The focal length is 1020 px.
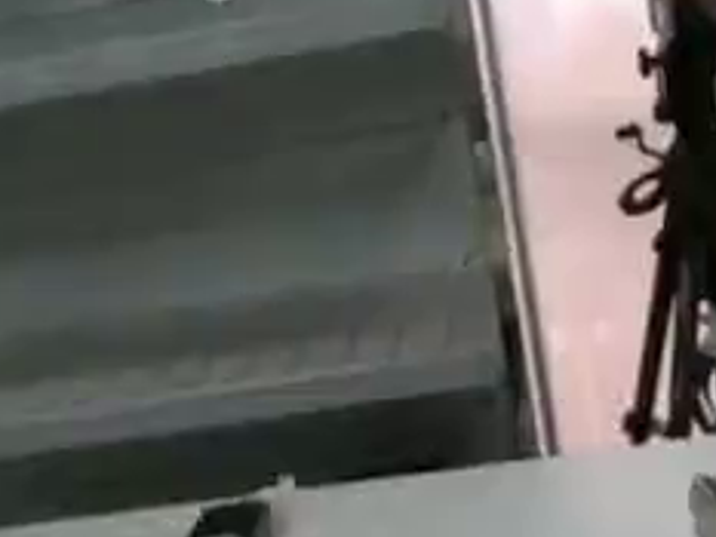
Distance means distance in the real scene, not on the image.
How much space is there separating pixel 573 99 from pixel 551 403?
1.399 feet

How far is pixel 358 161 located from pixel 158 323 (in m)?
0.351

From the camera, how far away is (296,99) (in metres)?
1.387

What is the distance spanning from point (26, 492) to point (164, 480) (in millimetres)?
206

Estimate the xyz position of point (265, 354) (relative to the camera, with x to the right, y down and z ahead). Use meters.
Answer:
(-0.102, 0.098, 1.184)

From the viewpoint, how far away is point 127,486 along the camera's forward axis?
1.497 m

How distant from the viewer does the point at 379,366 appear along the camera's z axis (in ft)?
3.497

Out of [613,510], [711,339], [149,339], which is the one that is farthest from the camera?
[149,339]

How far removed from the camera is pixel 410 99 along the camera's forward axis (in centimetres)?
136.2

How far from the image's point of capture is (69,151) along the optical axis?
1450 millimetres

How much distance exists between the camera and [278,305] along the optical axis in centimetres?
139.1

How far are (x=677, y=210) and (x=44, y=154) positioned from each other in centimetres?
86.2

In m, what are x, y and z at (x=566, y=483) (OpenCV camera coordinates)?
(0.118, 0.121, 0.560)

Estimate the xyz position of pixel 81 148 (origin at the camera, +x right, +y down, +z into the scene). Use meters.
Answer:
(-0.372, -0.163, 1.446)

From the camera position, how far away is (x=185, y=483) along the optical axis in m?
1.484

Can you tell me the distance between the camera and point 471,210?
1.374 metres

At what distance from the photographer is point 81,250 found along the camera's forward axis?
4.839 feet

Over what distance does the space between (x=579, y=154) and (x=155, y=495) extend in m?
0.768

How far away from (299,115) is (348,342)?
0.368 m

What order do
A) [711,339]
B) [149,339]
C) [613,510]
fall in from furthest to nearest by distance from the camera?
[149,339]
[711,339]
[613,510]

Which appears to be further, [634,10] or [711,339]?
[634,10]

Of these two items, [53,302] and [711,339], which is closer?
[711,339]
